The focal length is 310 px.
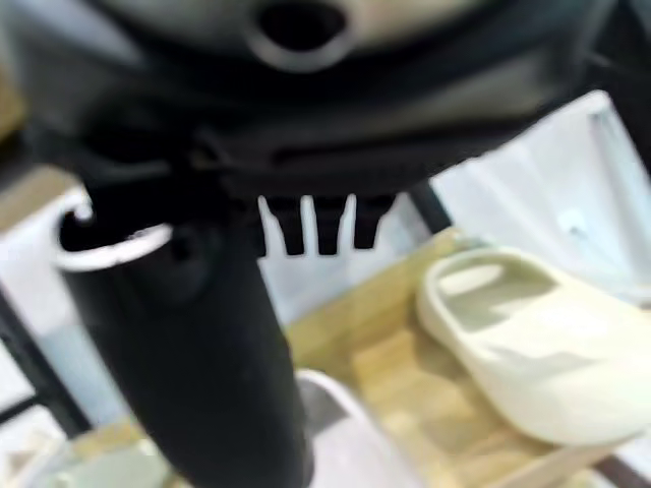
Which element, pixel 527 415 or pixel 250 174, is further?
pixel 527 415

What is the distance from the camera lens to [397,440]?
17.4 cm

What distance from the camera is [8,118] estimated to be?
21.5cm

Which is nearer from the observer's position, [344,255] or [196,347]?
[196,347]

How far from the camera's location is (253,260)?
0.066 meters

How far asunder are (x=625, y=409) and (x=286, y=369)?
0.379 feet

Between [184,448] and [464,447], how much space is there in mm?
131

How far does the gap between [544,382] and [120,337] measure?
139 millimetres

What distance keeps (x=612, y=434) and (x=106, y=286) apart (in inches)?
6.11

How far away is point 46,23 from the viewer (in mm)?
35

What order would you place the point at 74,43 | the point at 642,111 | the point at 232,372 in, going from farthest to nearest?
1. the point at 642,111
2. the point at 232,372
3. the point at 74,43

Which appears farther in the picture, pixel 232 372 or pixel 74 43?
pixel 232 372

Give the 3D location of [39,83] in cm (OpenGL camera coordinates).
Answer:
(-3.9, 2.3, -4.1)

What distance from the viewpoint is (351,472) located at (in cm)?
11.3

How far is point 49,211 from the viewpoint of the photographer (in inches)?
13.20

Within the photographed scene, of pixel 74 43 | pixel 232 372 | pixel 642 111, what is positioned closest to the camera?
pixel 74 43

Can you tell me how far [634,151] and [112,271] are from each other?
16.8 centimetres

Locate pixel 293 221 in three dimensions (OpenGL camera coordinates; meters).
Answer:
(-0.012, 0.013, -0.120)

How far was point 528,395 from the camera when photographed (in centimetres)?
11.5

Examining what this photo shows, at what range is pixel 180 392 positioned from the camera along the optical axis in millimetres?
58

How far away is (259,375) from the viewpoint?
6.6 cm

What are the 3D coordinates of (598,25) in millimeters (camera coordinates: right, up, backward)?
(72, 60, -78)

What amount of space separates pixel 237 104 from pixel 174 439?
2.55 inches
